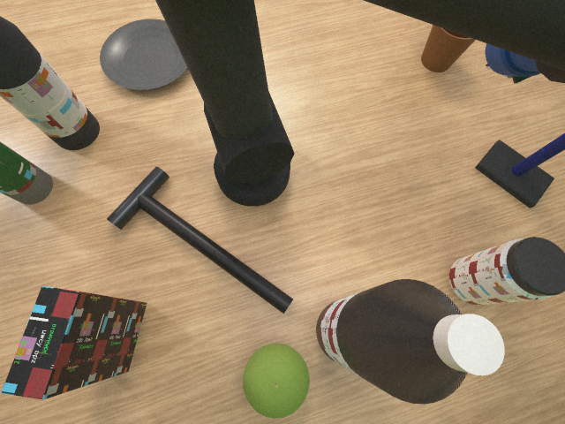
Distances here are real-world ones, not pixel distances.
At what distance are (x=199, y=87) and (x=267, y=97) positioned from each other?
75mm

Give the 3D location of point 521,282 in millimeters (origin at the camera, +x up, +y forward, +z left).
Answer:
(-78, 355, -266)

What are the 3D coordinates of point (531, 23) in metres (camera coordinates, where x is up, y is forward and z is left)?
(0.107, 0.182, -0.142)

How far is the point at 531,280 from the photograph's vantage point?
1.153 ft

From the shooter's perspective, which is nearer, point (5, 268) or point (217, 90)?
point (217, 90)

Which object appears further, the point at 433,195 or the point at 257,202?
the point at 433,195

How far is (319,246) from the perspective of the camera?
501mm

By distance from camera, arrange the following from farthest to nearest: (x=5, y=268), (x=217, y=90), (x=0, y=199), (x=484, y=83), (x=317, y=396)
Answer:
1. (x=484, y=83)
2. (x=0, y=199)
3. (x=5, y=268)
4. (x=317, y=396)
5. (x=217, y=90)

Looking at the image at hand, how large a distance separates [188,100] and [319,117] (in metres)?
0.241

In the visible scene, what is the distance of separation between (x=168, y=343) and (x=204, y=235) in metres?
0.159

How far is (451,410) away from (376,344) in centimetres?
31.8

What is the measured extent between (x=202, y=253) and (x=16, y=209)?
311 mm

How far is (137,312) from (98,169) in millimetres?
255

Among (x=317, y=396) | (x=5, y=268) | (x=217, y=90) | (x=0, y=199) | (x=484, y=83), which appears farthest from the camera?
(x=484, y=83)

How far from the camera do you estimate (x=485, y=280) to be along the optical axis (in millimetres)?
405

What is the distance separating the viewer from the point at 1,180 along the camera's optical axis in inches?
17.22

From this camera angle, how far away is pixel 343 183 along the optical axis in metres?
0.539

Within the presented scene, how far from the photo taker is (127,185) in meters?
0.526

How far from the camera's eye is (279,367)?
1.231ft

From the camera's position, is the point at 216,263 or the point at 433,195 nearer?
the point at 216,263

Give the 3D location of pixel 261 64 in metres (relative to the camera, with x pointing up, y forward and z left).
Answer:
(0.138, 0.297, 0.019)

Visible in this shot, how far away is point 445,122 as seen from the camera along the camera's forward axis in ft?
1.921

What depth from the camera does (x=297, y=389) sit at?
1.220ft
